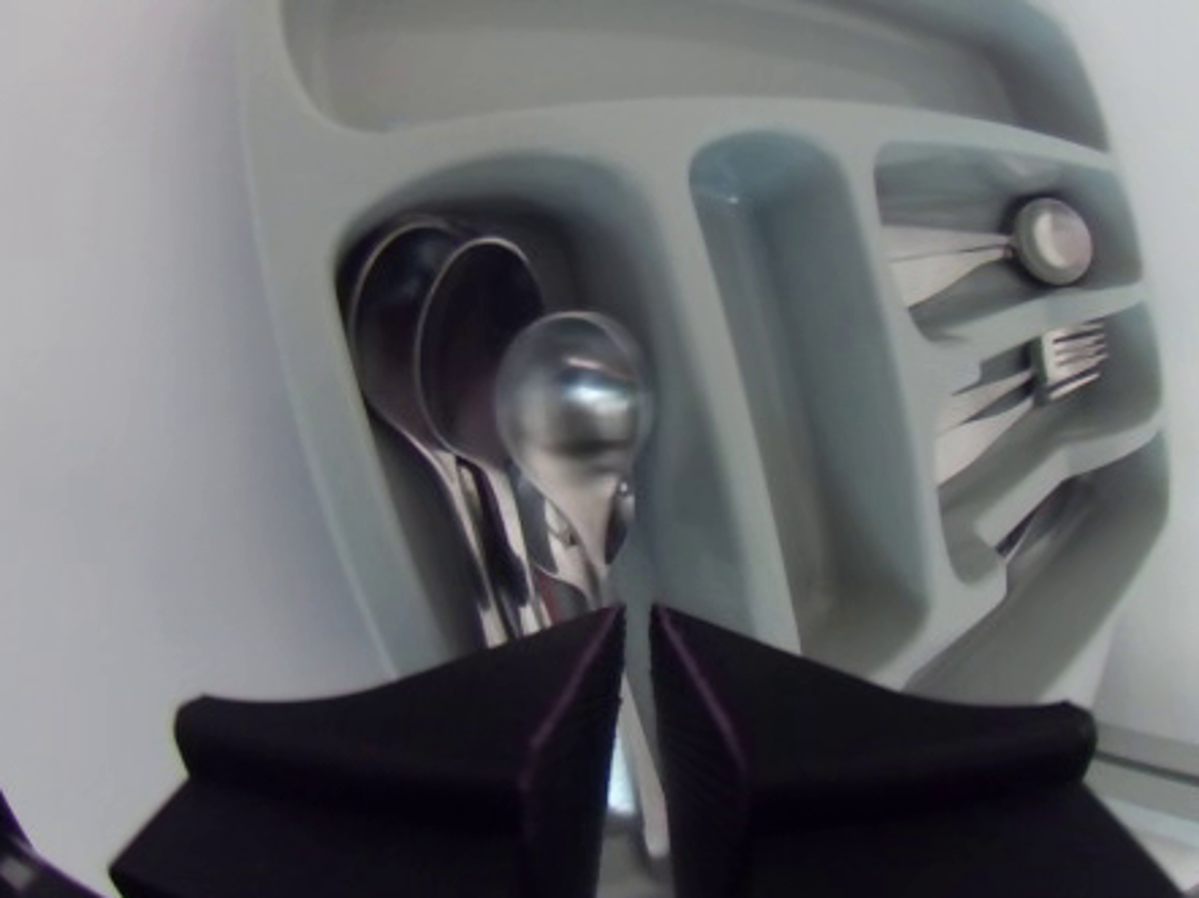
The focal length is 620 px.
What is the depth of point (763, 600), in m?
0.119
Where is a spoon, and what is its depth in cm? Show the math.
Position in the image: (571, 383)
Endpoints: (514, 457), (636, 457)
Size in the image = 636 − 514 = 122 px
Actual size ≈ 2.1 cm
Depth = focal length × actual size ÷ size in the image = 620 × 2.1 ÷ 122 = 10.7 cm
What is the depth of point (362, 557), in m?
0.089
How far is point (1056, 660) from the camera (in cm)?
18.9
